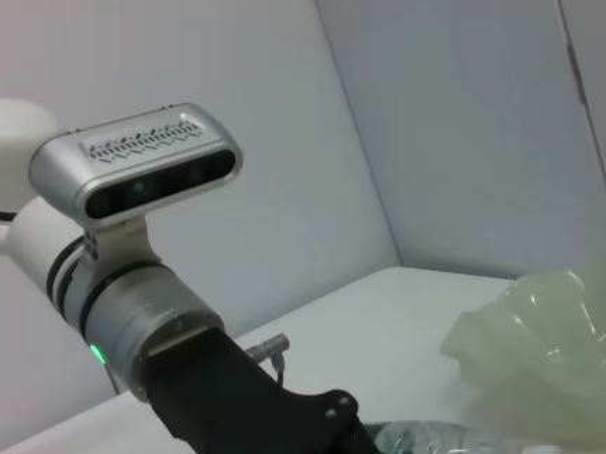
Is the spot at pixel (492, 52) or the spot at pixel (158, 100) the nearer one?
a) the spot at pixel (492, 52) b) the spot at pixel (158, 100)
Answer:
a) the spot at pixel (492, 52)
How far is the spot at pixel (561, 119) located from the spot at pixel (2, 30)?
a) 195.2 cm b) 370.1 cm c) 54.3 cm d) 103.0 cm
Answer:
c) 54.3 cm
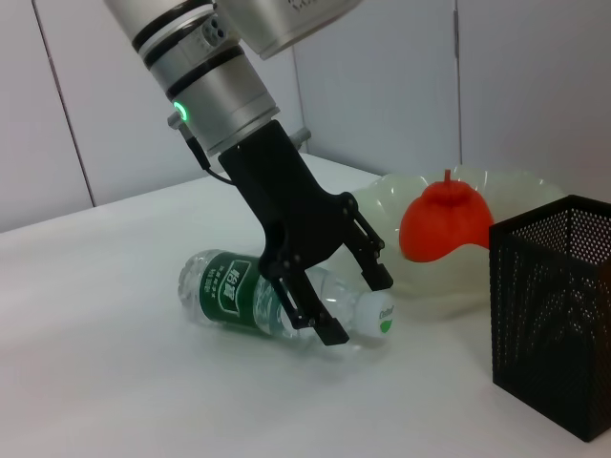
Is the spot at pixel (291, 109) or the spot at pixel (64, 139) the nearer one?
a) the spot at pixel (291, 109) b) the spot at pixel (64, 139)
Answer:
b) the spot at pixel (64, 139)
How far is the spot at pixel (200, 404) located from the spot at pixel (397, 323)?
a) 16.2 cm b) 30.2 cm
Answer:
a) 16.2 cm
